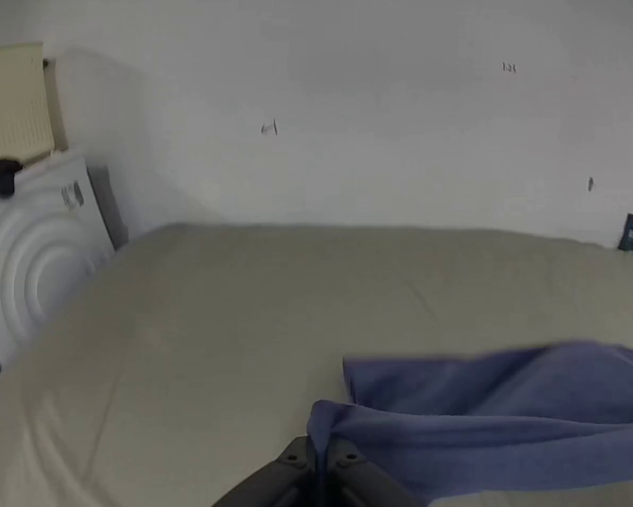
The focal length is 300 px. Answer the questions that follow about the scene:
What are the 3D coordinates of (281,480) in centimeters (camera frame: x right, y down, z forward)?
(-1.1, 6.4, 6.9)

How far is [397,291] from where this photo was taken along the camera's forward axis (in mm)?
497

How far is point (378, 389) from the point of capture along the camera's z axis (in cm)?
30.8

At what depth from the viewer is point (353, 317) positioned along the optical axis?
44.0 cm

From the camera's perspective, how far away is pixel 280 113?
77.7 centimetres

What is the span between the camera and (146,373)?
0.354 metres

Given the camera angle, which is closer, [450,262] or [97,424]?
[97,424]

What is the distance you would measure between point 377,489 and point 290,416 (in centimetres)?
26.1

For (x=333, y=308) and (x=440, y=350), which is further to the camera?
(x=333, y=308)

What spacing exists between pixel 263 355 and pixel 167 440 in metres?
0.166

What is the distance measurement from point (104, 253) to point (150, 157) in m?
0.350

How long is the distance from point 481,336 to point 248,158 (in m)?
0.748

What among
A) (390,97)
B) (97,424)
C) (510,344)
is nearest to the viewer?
(97,424)

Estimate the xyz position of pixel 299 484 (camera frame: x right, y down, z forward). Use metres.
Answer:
(-0.005, 0.065, 0.068)

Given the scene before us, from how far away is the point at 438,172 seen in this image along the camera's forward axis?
77.9 centimetres

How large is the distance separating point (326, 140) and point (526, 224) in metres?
0.640

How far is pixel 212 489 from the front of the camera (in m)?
0.215

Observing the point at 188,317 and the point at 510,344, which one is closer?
the point at 510,344

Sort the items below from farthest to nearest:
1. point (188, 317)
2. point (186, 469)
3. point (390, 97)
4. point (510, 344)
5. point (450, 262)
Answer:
point (390, 97) > point (450, 262) > point (188, 317) > point (510, 344) > point (186, 469)

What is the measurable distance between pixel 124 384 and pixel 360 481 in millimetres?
406

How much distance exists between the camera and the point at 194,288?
0.542 metres

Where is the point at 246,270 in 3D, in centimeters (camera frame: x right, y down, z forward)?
(-13.9, 3.2, 59.2)

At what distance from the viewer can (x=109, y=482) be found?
0.207 meters
